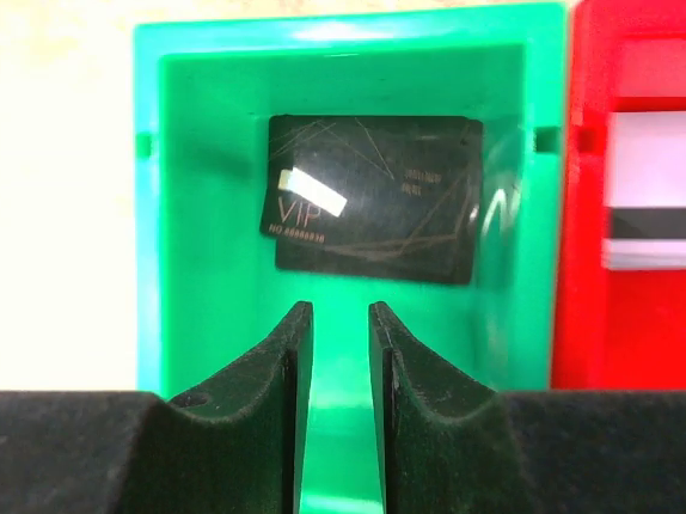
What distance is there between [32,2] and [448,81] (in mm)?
207

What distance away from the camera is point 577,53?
0.373ft

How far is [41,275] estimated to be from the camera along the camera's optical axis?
23.2cm

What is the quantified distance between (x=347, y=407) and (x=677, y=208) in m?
0.154

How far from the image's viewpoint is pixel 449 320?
0.197 metres

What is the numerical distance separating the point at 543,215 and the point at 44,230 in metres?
0.227

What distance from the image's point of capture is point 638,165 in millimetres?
175

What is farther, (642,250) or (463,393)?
(642,250)

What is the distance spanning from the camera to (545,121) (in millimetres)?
115

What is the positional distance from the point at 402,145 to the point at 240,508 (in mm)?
157

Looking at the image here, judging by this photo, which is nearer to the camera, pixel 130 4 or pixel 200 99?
pixel 200 99

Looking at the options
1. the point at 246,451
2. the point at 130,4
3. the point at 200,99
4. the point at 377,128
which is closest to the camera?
the point at 246,451

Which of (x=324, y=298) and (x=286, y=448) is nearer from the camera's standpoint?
(x=286, y=448)

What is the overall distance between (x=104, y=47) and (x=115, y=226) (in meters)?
0.083

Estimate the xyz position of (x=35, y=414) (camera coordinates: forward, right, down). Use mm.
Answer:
(34, -22, 11)

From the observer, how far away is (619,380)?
186 mm

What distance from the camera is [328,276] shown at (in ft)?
0.671

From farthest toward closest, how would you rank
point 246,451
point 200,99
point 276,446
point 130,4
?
1. point 130,4
2. point 200,99
3. point 276,446
4. point 246,451

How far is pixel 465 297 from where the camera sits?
7.69 inches

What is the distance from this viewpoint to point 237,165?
180mm

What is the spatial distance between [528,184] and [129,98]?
185mm

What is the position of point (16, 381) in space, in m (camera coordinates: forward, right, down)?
(0.239, -0.169, 0.064)

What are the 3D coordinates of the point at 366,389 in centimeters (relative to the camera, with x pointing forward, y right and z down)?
(20.7, 1.0, 5.9)
